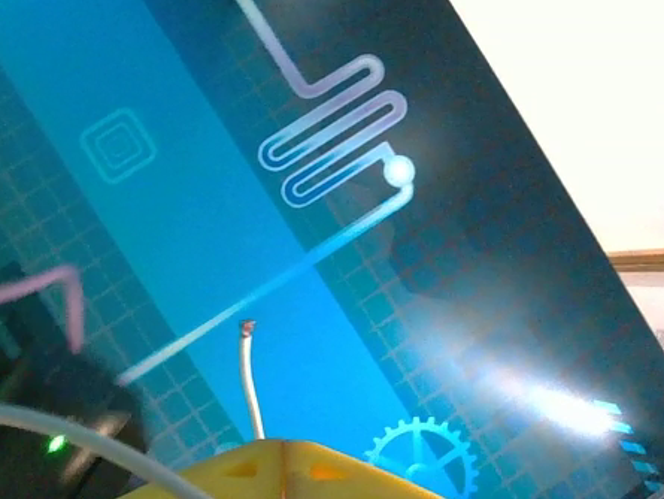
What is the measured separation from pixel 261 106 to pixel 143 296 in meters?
0.274

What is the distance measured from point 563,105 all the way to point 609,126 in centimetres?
20.2

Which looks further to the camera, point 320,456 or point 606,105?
point 606,105

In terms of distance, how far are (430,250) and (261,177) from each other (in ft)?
0.759

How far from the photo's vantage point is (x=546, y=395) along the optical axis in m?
0.772

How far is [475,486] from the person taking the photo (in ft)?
2.471

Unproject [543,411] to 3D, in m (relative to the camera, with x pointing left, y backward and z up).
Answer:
(-0.271, -0.771, -0.209)

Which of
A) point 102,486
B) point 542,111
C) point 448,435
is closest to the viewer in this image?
point 102,486

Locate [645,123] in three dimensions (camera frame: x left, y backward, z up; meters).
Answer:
(-1.038, -2.039, 0.419)

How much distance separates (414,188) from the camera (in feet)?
2.457

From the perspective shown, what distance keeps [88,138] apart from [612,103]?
6.346ft

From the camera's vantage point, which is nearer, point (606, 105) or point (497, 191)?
point (497, 191)

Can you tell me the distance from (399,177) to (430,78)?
13.3 cm

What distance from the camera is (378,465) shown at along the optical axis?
0.732m

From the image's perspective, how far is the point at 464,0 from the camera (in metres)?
2.447

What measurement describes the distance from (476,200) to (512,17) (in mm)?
1787

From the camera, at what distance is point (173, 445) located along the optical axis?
2.251ft

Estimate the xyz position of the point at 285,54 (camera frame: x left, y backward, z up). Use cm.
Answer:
(5.9, -72.6, 24.3)

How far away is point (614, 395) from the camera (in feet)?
2.580

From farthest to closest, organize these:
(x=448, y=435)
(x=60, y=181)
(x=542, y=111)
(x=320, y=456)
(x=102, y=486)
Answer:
(x=542, y=111) > (x=448, y=435) > (x=60, y=181) > (x=102, y=486) > (x=320, y=456)

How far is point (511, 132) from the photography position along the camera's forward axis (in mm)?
774

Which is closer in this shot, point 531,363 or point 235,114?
point 235,114

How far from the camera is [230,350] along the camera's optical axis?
2.306ft
